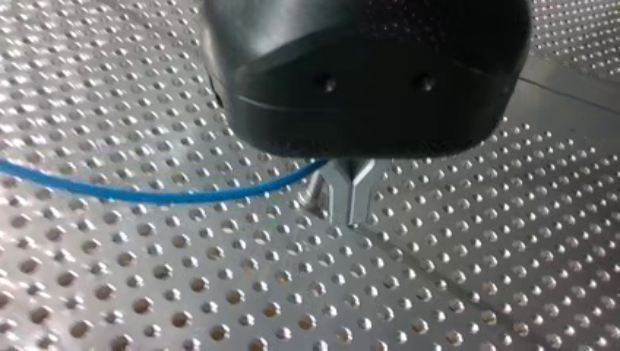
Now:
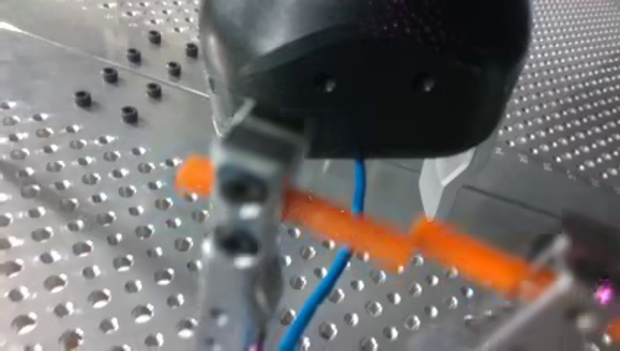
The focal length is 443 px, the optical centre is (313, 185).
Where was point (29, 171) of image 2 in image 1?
[172, 32]
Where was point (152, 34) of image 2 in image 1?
out of view
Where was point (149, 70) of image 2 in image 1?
out of view
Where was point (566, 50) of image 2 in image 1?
out of view
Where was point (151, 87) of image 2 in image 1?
out of view
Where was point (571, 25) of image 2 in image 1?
out of view
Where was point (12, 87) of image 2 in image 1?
out of view
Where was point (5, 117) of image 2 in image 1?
out of view
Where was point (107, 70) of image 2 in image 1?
out of view
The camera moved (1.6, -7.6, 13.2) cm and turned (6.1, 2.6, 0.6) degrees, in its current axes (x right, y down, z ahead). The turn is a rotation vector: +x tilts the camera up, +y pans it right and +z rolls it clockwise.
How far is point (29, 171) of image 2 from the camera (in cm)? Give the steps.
In image 1: (172, 32)
Lens distortion: small
Without the rotation = (172, 32) rotated by (-6.1, -2.6, -0.6) degrees = (153, 83)
Shift in x = 153 − 29 = 124 px
Pixels from centre = 153 − 313 = -160 px
Depth = (focal length × move right − pixels from centre × move ahead) ÷ shift = (443 × 1.6 − (-160) × 13.2) ÷ 124 = (708.8 − (-2112)) ÷ 124 = 2820.8 ÷ 124 = 22.7 cm
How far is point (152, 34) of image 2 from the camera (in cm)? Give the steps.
In image 1: out of view, so can't triangulate
Depth ≈ 34.0 cm
